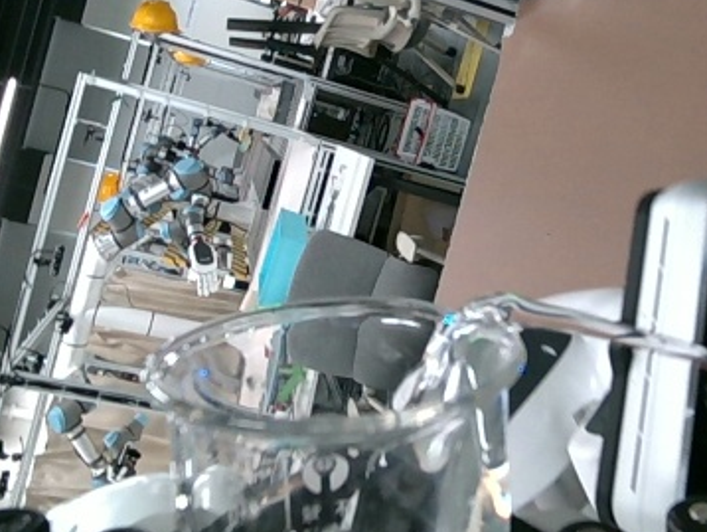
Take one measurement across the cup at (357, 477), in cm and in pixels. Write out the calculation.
Actual size ≈ 4.9 cm
Edges: (176, 477), (506, 477)
Size in the image = 506 − 176 = 330 px
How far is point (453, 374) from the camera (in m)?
0.13
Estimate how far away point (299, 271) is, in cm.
240.0
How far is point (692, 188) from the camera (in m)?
0.24
